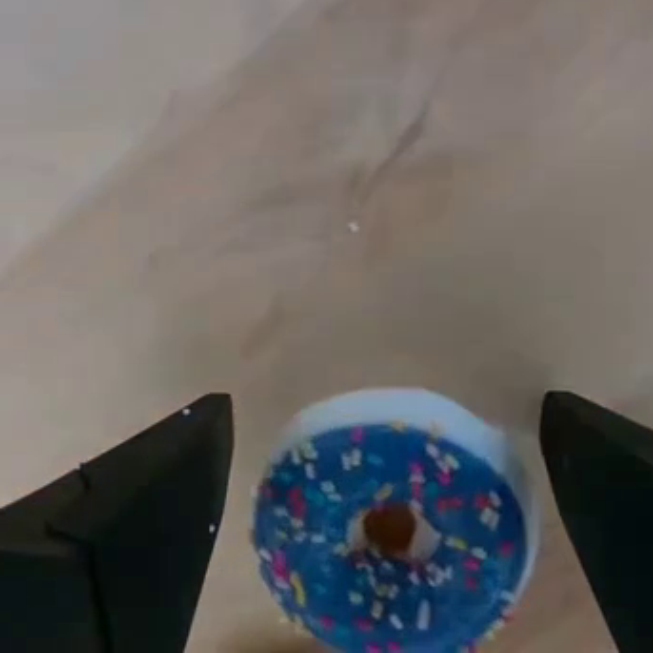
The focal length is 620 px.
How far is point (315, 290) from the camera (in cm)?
10.7
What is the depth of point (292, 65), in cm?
10.0
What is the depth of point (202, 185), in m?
0.106
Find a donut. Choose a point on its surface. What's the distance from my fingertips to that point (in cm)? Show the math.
Where the fingertips would meet: pixel (393, 425), depth ≈ 11.0 cm
Donut: pixel (396, 513), depth ≈ 9.8 cm
Forward = object depth - fingertip depth = 9.8 - 11.0 = -1.2 cm
Right of the fingertips ≈ 0.0 cm
Down from the fingertips ≈ 1.2 cm
Distance = √(forward² + right² + down²) = √((-1.2)² + 0.0² + 1.2²) = 1.7 cm
